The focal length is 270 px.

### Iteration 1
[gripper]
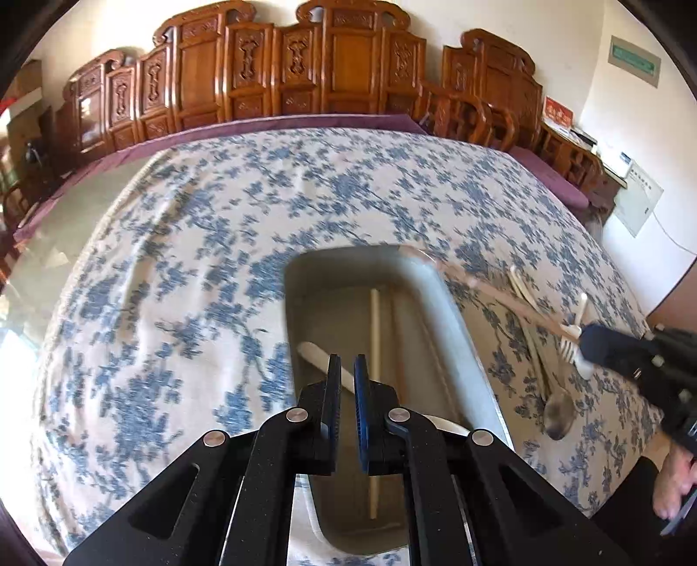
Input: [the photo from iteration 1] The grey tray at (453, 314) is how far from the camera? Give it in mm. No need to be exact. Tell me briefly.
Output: 184 mm from the camera.

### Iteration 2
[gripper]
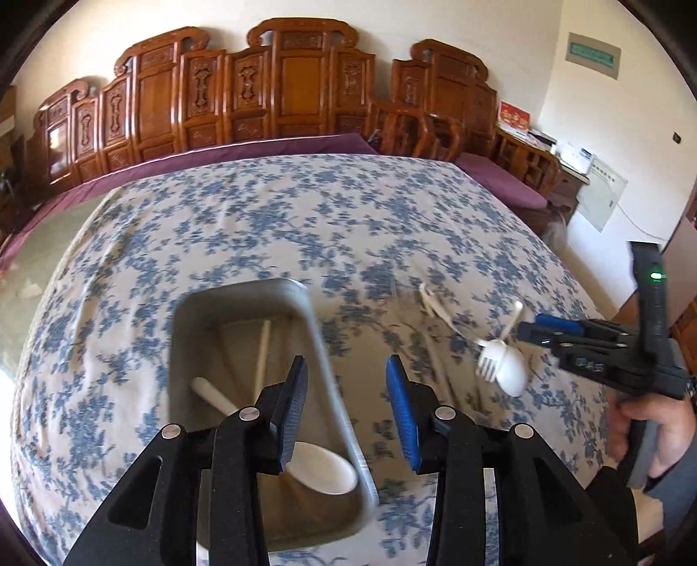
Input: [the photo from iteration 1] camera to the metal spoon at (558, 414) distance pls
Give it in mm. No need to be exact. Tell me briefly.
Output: 184 mm, roughly.
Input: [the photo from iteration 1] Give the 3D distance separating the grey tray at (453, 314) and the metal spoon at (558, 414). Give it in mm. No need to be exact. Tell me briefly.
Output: I get 166 mm.
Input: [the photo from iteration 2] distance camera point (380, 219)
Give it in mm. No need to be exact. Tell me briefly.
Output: Close to 419 mm.
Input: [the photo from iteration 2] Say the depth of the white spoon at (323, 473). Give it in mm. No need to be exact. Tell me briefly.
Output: Approximately 157 mm.
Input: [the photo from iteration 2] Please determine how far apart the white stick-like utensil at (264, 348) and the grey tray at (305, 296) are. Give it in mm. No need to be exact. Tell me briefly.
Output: Around 65 mm, point to point.
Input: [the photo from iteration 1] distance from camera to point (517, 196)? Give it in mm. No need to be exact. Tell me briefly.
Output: I'd estimate 442 mm.
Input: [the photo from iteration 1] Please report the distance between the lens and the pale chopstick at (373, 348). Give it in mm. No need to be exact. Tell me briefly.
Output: The pale chopstick at (373, 348) sits about 215 mm away.
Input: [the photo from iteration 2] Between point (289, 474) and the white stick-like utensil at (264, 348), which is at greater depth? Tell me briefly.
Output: the white stick-like utensil at (264, 348)
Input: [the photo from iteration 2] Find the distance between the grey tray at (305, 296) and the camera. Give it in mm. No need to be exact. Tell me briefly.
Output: Looks like 226 mm.
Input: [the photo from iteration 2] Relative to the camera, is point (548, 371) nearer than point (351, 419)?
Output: No
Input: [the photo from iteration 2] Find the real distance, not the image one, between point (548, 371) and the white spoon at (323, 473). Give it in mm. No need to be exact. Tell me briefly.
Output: Around 283 mm.
